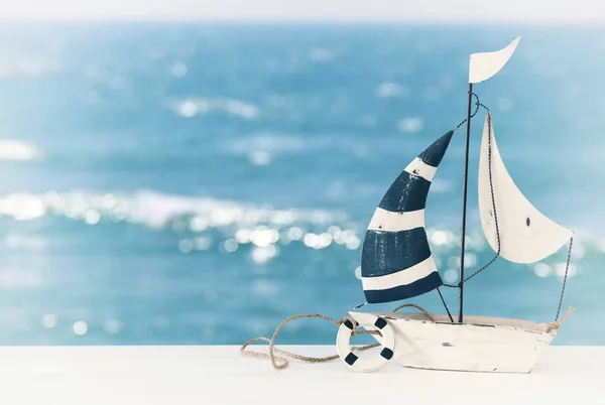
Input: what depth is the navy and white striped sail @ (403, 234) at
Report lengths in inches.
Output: 30.0 in
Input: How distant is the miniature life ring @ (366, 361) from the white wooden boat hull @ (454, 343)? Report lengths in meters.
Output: 0.062 m
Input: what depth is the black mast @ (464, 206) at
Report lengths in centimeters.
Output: 77.3 cm
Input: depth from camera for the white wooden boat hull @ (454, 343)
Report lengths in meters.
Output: 0.763 m
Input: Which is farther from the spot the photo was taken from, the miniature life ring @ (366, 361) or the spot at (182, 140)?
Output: the spot at (182, 140)
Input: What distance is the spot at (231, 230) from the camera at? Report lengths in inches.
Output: 36.1 in
